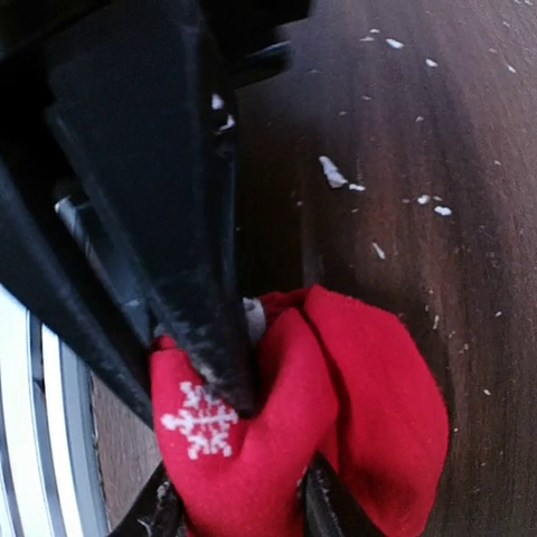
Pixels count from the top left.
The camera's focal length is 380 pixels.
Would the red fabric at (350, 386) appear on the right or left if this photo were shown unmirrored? right
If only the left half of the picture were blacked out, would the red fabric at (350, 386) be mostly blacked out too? no
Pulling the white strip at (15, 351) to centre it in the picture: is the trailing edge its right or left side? left
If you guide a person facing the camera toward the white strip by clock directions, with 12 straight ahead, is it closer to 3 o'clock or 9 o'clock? 3 o'clock
